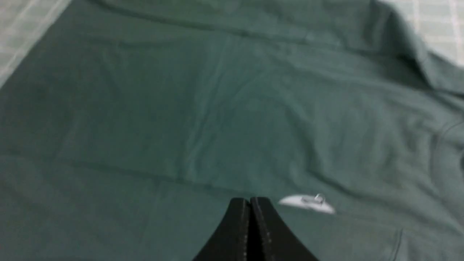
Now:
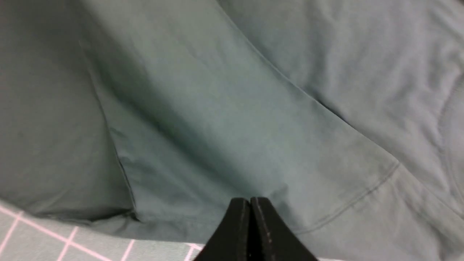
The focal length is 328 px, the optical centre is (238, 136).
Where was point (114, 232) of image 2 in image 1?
out of view
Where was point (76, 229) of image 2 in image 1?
out of view
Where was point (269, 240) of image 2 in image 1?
on the gripper
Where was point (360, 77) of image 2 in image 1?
[348, 155]
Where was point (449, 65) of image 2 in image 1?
[419, 132]
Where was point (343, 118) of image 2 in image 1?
[344, 191]
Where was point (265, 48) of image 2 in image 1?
[264, 150]
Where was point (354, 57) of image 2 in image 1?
[338, 141]
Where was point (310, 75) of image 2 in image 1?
[305, 163]
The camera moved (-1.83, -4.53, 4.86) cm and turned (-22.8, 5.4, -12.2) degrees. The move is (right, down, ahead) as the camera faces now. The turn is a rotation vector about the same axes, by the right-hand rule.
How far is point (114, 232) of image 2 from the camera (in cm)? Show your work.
In image 1: out of view, so can't triangulate
Estimated depth ≈ 26.7 cm
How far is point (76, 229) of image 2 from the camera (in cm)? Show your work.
In image 1: out of view, so can't triangulate
Estimated depth ≈ 27.4 cm
